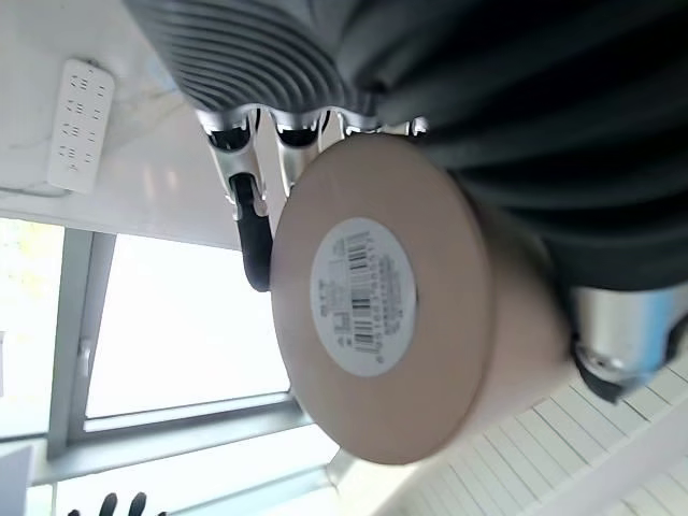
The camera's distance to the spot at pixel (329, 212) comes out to 0.093 m.
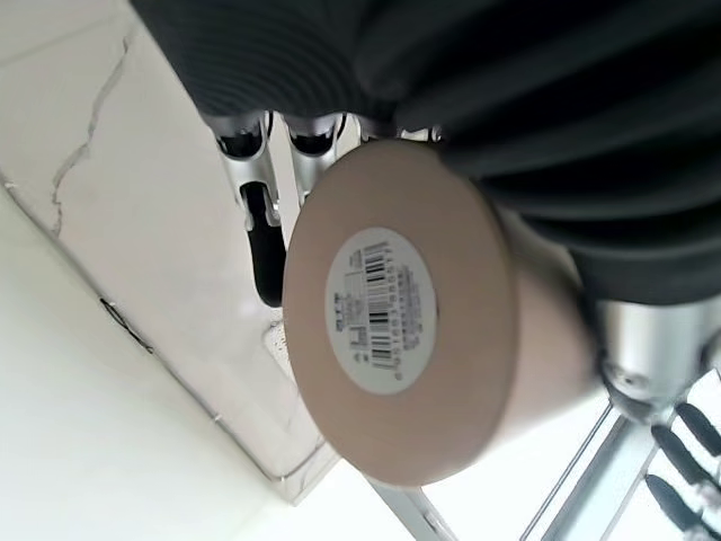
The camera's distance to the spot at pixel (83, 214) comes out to 0.544 m.
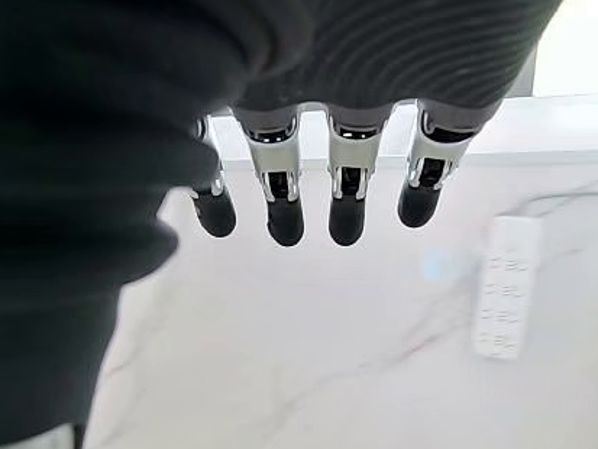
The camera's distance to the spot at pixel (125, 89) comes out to 0.058 m.
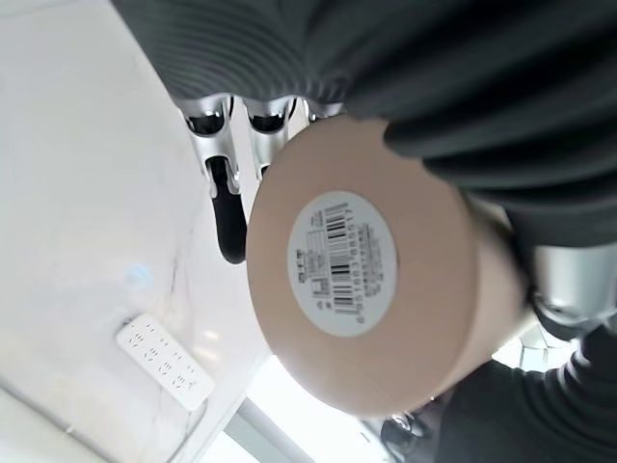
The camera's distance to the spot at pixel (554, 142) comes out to 0.051 m.
